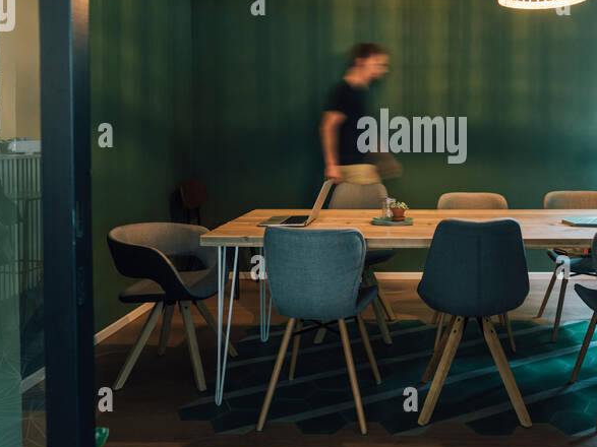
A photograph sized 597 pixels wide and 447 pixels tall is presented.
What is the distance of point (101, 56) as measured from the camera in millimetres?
4625

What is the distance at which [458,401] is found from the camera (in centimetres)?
320

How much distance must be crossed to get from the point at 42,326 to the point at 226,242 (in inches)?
72.7

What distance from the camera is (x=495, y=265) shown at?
2.78 metres

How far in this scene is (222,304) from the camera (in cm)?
347

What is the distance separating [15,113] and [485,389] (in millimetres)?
2791

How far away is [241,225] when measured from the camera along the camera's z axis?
11.8 ft

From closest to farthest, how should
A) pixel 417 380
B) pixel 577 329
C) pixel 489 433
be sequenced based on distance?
pixel 489 433 → pixel 417 380 → pixel 577 329

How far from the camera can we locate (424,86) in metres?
5.97

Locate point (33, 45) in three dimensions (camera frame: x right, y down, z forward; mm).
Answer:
(-509, -357, 1297)

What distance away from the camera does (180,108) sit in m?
6.16

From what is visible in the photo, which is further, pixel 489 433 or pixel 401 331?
pixel 401 331

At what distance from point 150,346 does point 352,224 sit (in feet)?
6.02

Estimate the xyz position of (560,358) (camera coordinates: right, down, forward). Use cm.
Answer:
(170, 87, 373)

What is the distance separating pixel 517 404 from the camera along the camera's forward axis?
9.51ft

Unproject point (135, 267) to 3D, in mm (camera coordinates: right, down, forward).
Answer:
(-812, 219, 3407)

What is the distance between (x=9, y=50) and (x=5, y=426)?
2.66 feet

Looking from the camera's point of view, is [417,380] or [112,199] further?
[112,199]

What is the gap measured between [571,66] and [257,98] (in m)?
3.22

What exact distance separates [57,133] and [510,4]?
12.7 feet

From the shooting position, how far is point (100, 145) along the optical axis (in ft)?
15.5

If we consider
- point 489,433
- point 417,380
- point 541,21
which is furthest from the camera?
point 541,21

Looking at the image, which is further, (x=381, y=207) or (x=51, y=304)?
(x=381, y=207)
